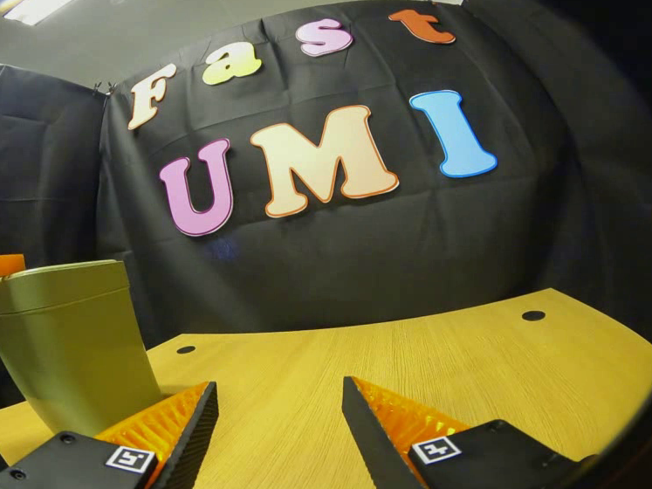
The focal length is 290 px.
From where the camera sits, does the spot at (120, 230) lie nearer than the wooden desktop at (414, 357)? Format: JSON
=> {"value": false}
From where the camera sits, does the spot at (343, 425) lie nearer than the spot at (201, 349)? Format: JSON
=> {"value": true}
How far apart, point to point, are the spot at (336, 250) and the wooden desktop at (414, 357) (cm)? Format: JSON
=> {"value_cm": 37.4}
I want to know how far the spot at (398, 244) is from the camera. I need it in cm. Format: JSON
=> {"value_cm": 70.8}
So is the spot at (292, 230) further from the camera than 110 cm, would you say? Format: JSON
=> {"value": false}
